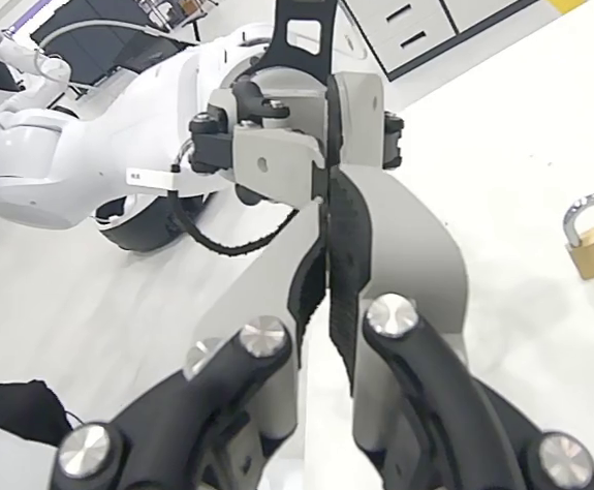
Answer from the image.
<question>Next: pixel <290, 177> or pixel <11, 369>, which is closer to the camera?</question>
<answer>pixel <290, 177></answer>
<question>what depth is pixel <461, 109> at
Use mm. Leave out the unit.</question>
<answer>553</answer>
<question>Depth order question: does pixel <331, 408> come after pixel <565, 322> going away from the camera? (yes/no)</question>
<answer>yes</answer>
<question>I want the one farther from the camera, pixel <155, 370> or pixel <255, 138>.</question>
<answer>pixel <155, 370></answer>
